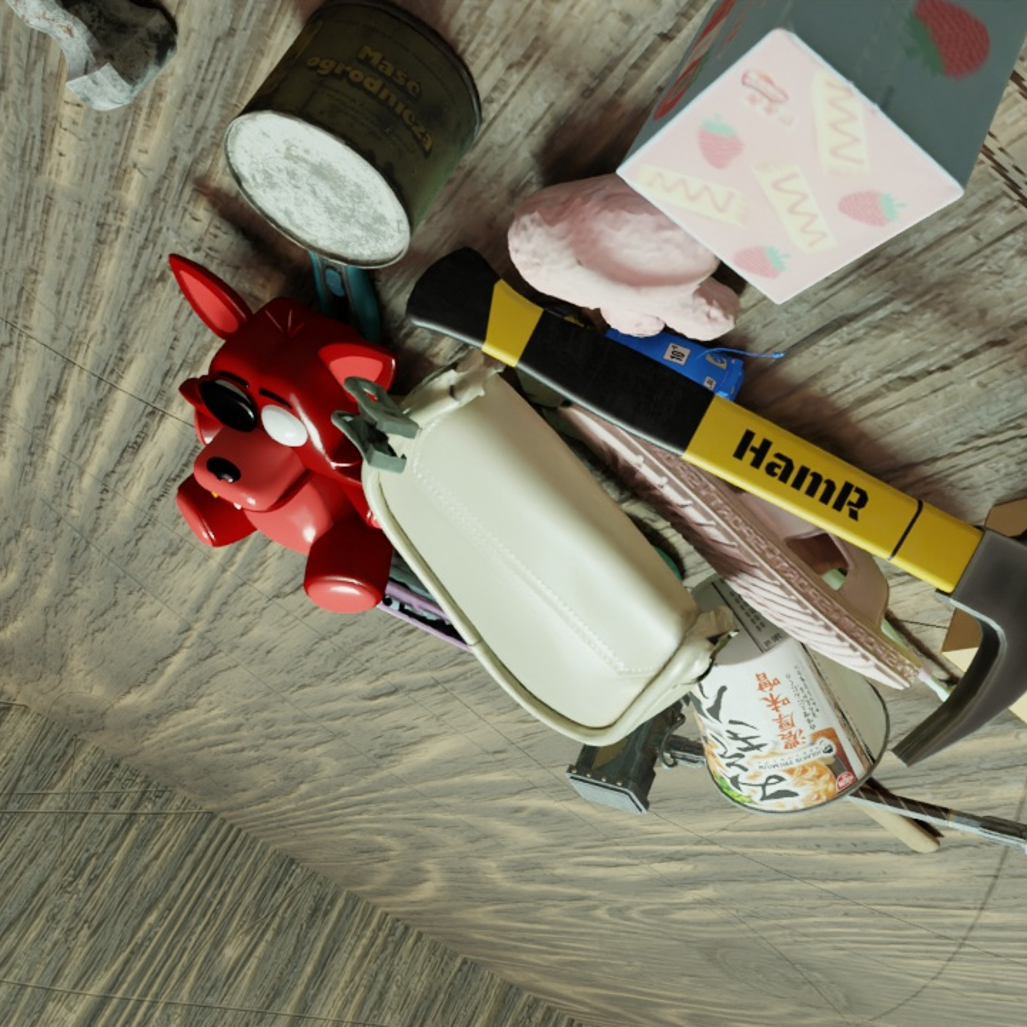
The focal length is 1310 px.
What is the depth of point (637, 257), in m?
0.564
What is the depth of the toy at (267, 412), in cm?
77.7
